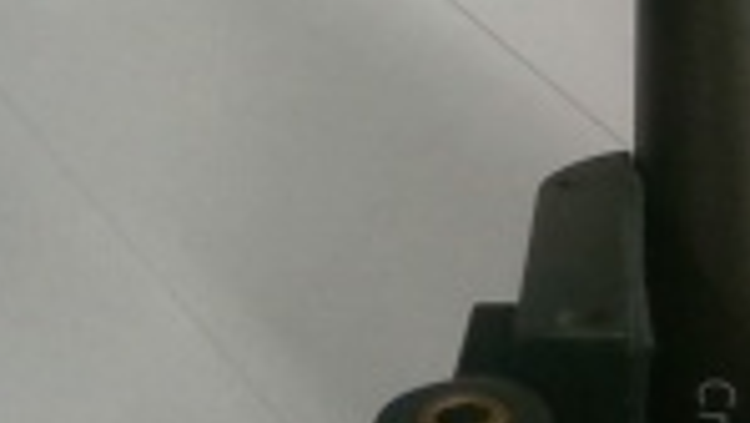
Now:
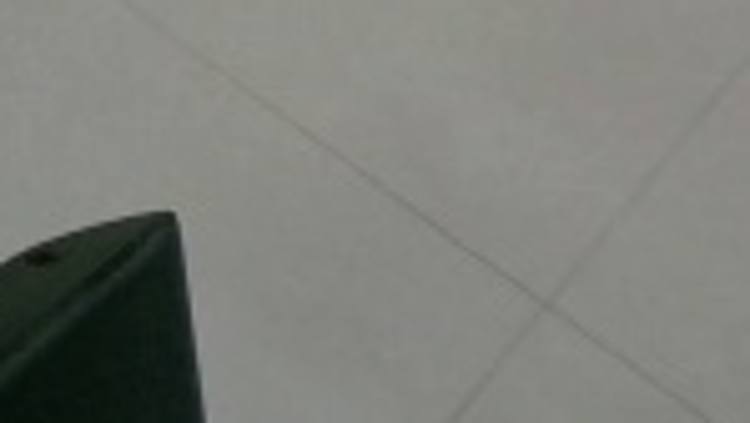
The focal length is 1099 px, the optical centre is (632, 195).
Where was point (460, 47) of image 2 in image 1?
hidden
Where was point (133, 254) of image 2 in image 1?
on the gripper
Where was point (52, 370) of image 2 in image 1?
on the gripper
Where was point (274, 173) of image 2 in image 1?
out of view
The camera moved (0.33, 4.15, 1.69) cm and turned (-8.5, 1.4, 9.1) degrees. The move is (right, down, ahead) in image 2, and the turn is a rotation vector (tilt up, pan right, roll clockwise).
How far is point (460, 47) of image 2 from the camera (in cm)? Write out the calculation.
Match in image 1: hidden, so can't triangulate
Depth by eye: about 19.6 cm
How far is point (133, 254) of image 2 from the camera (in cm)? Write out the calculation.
Match in image 1: it moves with the camera, so can't triangulate
Depth by eye: about 8.2 cm
